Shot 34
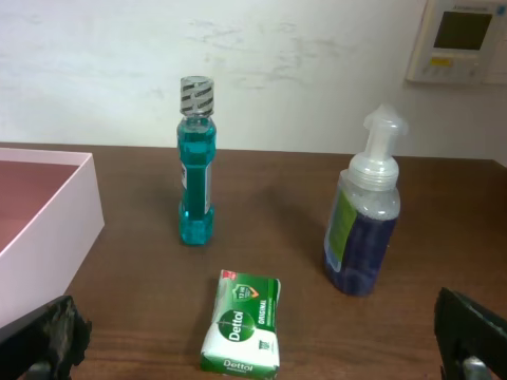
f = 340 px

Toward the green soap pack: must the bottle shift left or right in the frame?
left
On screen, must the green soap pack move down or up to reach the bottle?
up
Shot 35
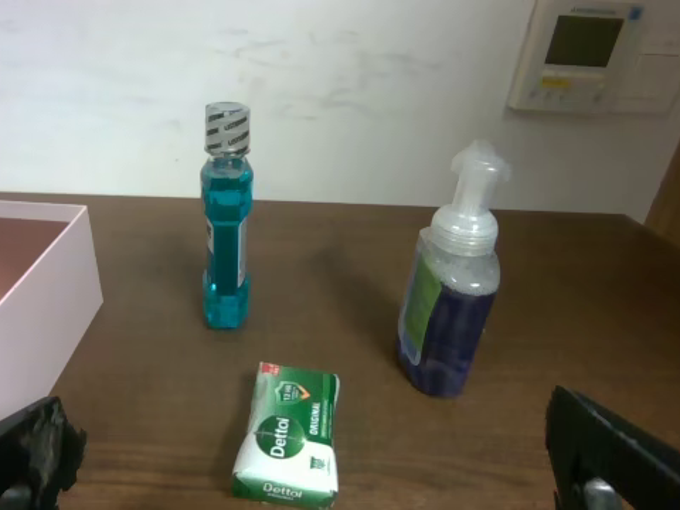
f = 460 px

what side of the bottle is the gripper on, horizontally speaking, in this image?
left
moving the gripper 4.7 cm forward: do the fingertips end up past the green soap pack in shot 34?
no
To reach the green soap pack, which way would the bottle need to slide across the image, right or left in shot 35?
left
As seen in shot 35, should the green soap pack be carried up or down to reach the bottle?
up
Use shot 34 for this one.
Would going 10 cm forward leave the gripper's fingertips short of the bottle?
yes
